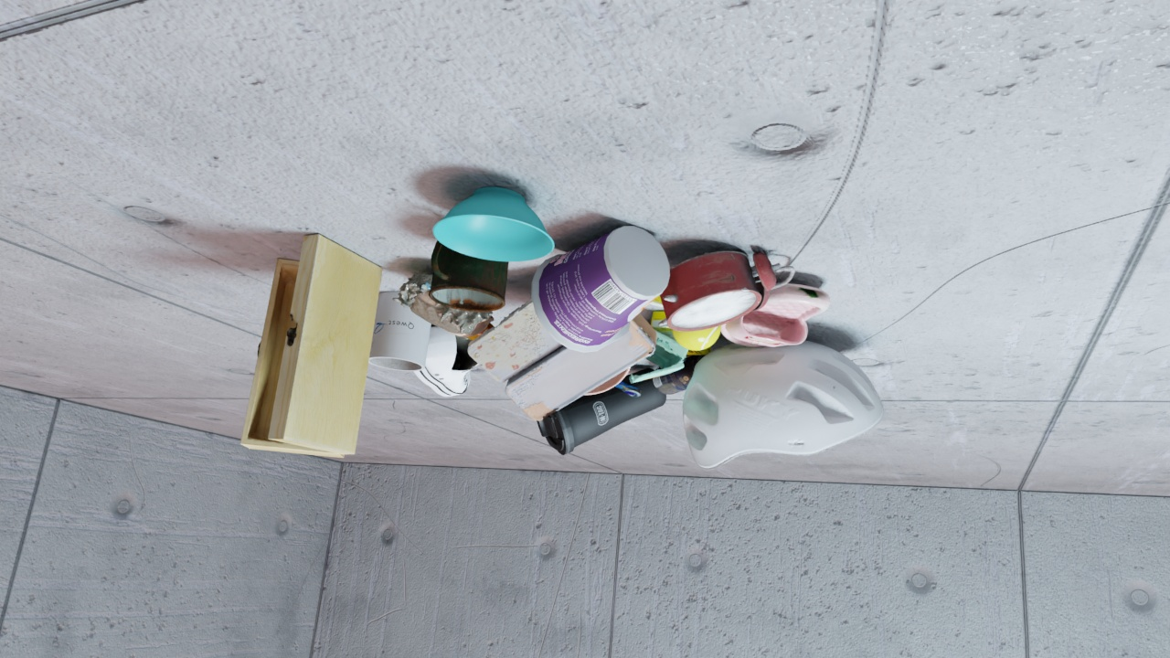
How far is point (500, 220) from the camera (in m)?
0.82
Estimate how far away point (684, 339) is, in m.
1.21
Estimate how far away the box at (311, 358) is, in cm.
105.6
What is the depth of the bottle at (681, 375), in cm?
138.7
